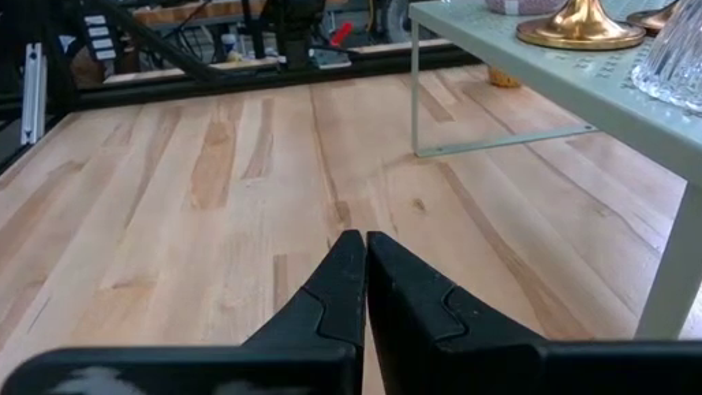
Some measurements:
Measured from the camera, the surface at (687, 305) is 0.157 meters away.
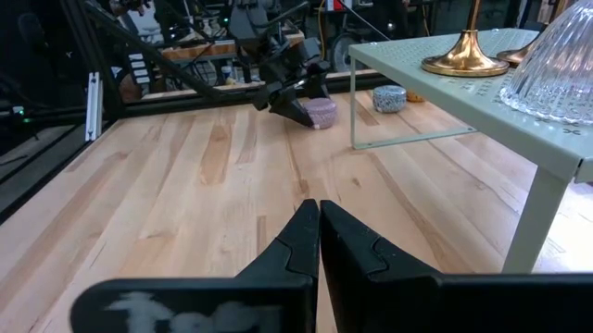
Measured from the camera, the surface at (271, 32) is 0.508 meters away.
